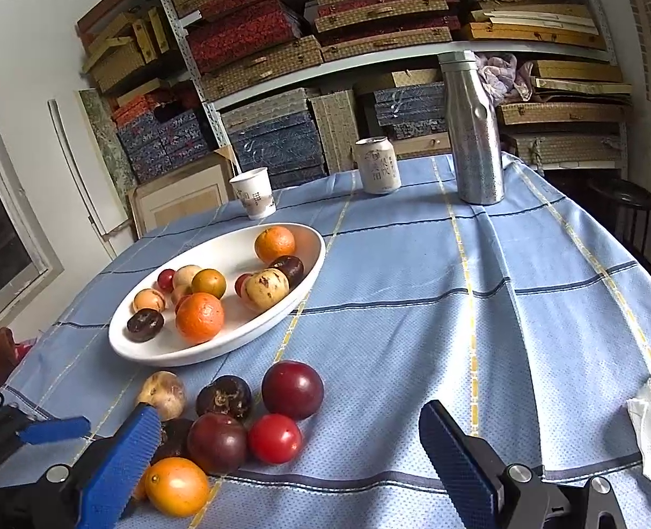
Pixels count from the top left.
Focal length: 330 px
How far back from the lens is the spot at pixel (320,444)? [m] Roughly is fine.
Around 0.17 metres.
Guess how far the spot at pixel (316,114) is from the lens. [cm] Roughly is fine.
Around 132 centimetres.
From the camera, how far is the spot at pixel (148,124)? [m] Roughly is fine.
Around 1.45 metres.
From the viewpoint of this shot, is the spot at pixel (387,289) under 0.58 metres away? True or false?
True.
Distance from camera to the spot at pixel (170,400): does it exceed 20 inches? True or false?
False.
